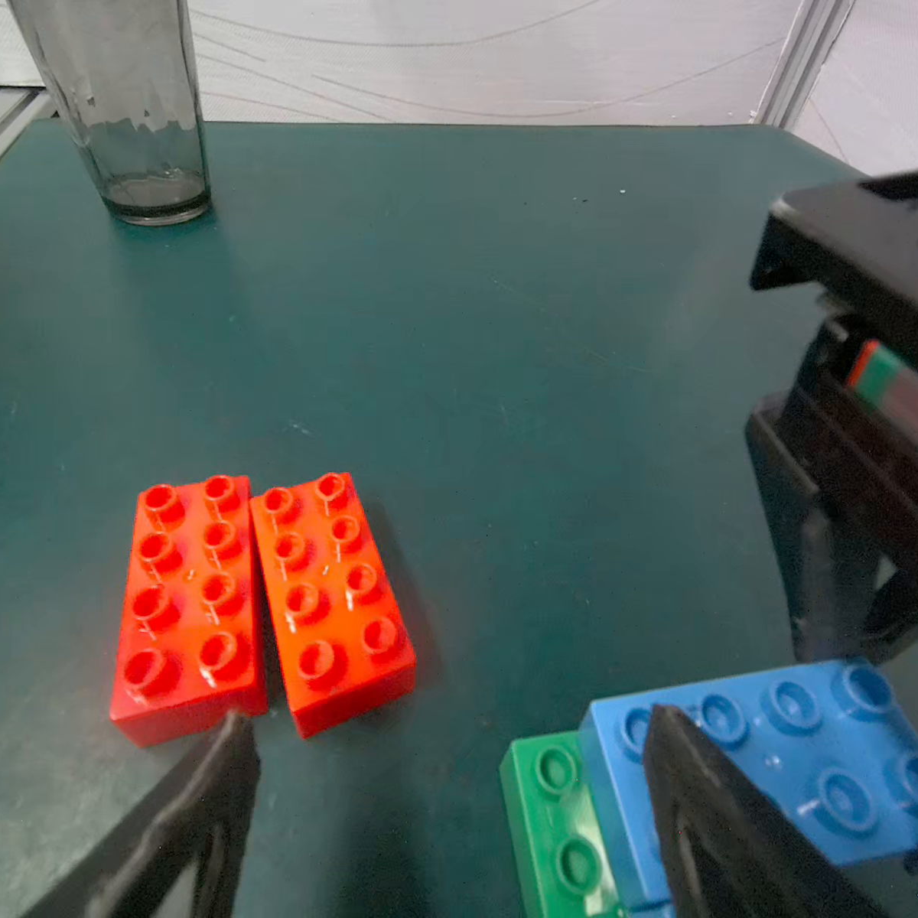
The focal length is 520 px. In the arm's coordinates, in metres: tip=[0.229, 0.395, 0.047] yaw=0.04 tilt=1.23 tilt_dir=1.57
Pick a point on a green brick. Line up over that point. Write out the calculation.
Green brick: pixel (565, 877)
Spot straight below the gripper: (414, 806)
Gap right in the image ≈ 0.029 m
Gap up in the image ≈ -0.015 m
Image right, in the arm's axes = (cos(yaw), sin(yaw)) = (cos(0.04), sin(0.04)) = (0.999, 0.040)
Image up, in the arm's axes = (-sin(yaw), cos(yaw)) = (-0.040, 0.999)
Move = gap right × image right + gap up × image up = 0.029 × (0.999, 0.040) + (-0.015) × (-0.040, 0.999) = (0.030, -0.014) m
Goal = tip + move = (0.229, 0.395) + (0.030, -0.014) = (0.259, 0.381) m
Distance to move = √(0.030² + (-0.014)²) = 0.033 m
Lined up before moving (within 0.02 m)? 0.033 ≥ 0.02, so no
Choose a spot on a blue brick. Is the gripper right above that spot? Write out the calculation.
Blue brick: pixel (810, 724)
Spot straight below the gripper: (414, 806)
Gap right in the image ≈ 0.081 m
Gap up in the image ≈ 0.008 m
Image right, in the arm's axes = (cos(yaw), sin(yaw)) = (cos(0.04), sin(0.04)) = (0.999, 0.040)
Image up, in the arm's axes = (-sin(yaw), cos(yaw)) = (-0.040, 0.999)
Move = gap right × image right + gap up × image up = 0.081 × (0.999, 0.040) + 0.008 × (-0.040, 0.999) = (0.081, 0.011) m
Goal = tip + move = (0.229, 0.395) + (0.081, 0.011) = (0.310, 0.406) m
Distance to move = √(0.081² + 0.011²) = 0.082 m
Lined up (within 0.02 m)? 0.082 ≥ 0.02, so no
